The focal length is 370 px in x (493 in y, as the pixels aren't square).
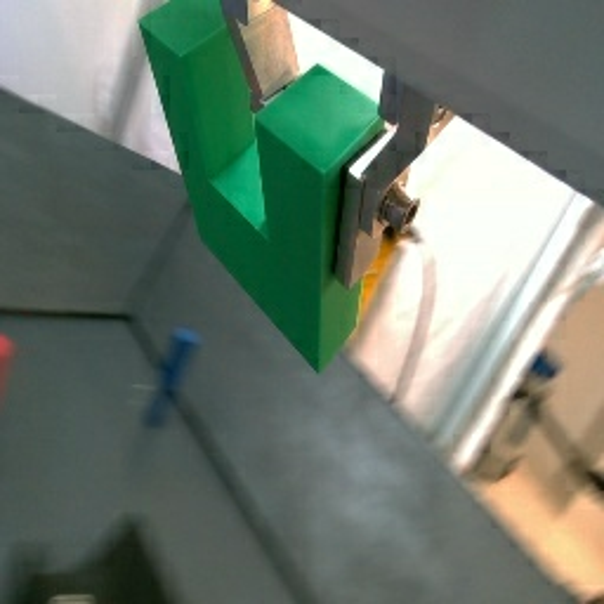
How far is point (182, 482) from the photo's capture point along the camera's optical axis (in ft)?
1.34

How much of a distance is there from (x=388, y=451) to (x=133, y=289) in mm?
418

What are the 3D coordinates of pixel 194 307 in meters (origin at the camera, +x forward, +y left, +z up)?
(0.569, 0.154, -0.004)

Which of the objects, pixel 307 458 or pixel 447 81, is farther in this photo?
pixel 307 458

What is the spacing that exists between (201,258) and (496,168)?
0.46m

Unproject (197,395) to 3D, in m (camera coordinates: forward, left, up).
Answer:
(0.503, 0.133, -0.092)

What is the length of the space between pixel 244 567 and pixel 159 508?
9.8 centimetres

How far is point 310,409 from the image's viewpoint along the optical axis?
483mm

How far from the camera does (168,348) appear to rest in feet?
1.77

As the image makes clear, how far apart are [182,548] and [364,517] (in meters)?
0.20

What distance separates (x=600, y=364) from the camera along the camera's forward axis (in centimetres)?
210.0

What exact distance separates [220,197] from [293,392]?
0.35 metres

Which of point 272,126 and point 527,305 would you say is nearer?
point 272,126

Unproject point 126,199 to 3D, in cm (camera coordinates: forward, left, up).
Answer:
(57.4, 26.3, 12.3)

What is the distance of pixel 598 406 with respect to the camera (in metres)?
2.08

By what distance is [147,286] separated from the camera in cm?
59.4

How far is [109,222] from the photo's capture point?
0.55 m

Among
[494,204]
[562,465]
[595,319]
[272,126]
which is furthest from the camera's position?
[595,319]

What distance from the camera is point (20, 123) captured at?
45.6 centimetres

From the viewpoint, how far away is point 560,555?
1.83m

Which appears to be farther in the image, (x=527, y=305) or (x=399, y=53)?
(x=527, y=305)

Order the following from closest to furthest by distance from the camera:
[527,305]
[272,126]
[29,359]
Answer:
1. [272,126]
2. [29,359]
3. [527,305]

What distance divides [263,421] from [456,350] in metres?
0.29
